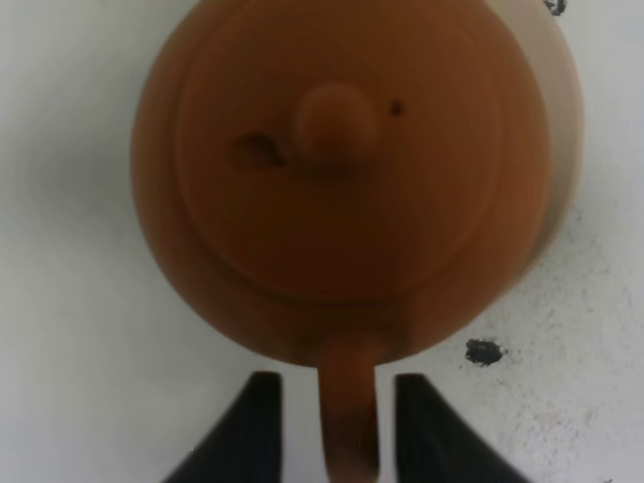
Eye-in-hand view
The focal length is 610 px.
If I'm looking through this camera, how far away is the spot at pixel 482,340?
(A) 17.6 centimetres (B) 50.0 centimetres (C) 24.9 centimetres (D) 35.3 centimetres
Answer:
(A)
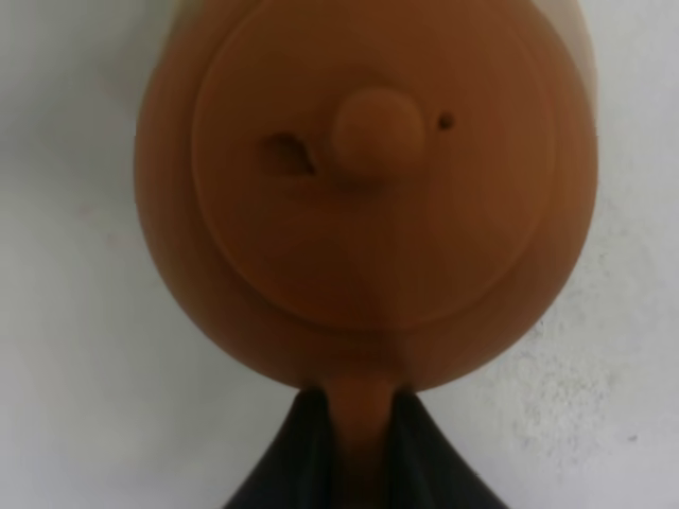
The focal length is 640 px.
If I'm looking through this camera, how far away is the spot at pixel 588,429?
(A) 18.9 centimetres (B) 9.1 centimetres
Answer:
(A)
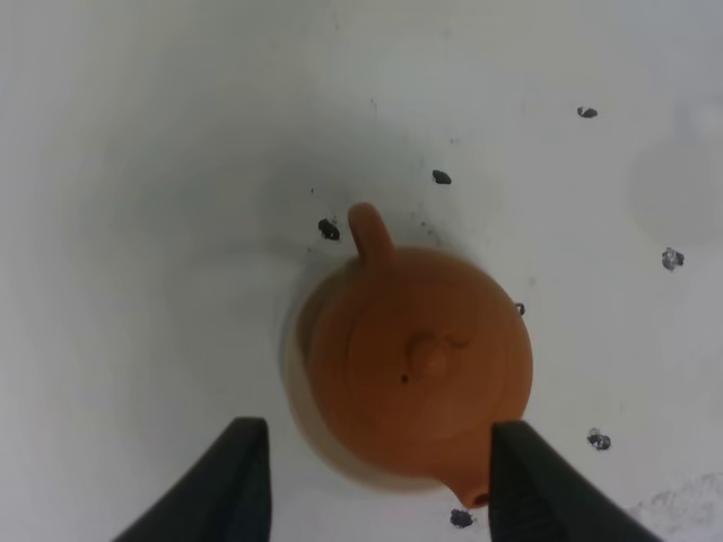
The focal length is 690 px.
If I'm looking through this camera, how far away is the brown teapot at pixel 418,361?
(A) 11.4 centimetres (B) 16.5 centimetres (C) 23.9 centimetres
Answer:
(C)
